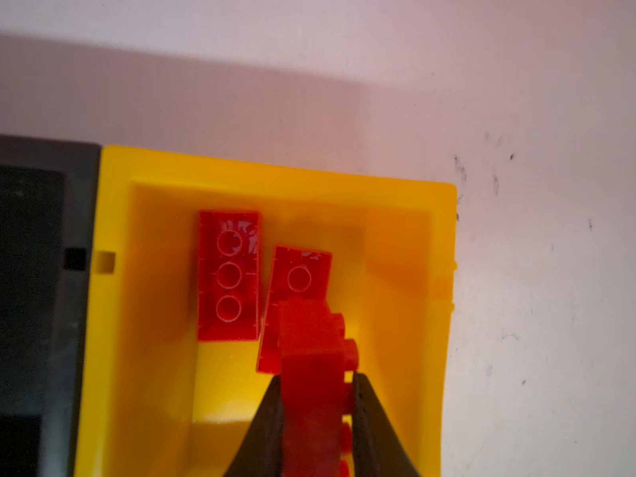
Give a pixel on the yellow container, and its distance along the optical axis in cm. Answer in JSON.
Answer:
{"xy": [120, 330], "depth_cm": 8.6}

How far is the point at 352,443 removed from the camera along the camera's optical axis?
8.5 centimetres

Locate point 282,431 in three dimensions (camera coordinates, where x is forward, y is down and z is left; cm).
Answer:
(7.7, 5.2, 1.0)

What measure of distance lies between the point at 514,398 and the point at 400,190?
0.587 feet

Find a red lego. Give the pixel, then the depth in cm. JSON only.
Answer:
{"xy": [309, 355], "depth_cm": 7.7}

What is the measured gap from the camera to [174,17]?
0.163 metres

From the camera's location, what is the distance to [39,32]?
0.510ft

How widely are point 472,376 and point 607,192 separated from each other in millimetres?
154

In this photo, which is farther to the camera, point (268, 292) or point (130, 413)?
point (268, 292)

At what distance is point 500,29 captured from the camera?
0.607 ft

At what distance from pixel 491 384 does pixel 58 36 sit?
0.341 metres

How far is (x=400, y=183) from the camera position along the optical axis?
0.095m

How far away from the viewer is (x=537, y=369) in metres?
0.184

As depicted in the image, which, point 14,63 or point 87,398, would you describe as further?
point 14,63

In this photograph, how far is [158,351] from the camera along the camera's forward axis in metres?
0.112

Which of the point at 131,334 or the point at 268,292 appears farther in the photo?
the point at 268,292

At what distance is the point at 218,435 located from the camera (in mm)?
156

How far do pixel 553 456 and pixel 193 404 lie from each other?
0.239m

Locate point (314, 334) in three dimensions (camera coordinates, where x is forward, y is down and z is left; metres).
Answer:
(0.088, 0.029, 0.001)
